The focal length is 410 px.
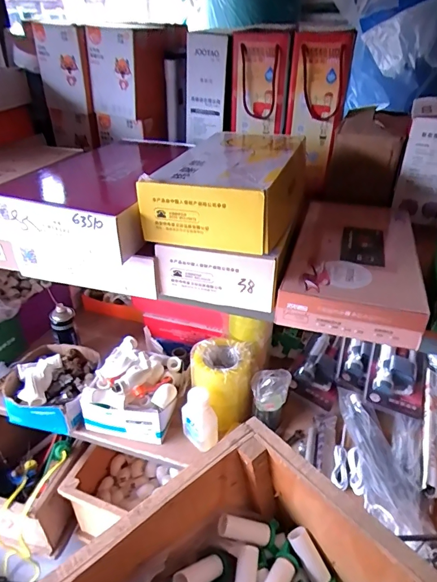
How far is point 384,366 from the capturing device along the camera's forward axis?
1061mm

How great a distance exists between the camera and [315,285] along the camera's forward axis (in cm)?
54.0

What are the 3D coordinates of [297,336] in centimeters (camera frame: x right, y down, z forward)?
(22.5, 12.9, 116.3)

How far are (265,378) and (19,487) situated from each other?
0.77 m

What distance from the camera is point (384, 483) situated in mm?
845

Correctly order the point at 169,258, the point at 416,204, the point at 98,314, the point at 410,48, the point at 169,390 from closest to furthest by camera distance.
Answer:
the point at 169,258 → the point at 416,204 → the point at 169,390 → the point at 98,314 → the point at 410,48

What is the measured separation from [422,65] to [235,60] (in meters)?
1.19

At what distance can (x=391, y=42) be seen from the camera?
1.58m

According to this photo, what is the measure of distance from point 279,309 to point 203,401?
0.42 m

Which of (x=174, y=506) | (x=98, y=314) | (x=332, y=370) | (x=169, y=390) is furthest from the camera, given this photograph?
(x=98, y=314)

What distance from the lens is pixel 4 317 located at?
111.3 centimetres

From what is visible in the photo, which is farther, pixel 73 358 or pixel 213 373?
pixel 73 358

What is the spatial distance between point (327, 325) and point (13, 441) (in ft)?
3.99

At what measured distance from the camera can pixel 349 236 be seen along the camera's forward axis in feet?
2.19

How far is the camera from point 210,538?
0.46 meters

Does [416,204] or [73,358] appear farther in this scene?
[73,358]

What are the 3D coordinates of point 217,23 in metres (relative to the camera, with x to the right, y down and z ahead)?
(-0.003, -1.004, 1.540)

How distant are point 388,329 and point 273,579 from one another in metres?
0.31

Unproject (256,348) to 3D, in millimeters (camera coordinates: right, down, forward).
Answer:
(91, 137, 981)

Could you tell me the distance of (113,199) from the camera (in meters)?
0.69

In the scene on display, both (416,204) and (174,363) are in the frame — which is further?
(174,363)

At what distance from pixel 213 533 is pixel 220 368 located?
463mm

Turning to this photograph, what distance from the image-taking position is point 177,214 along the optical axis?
1.726 ft
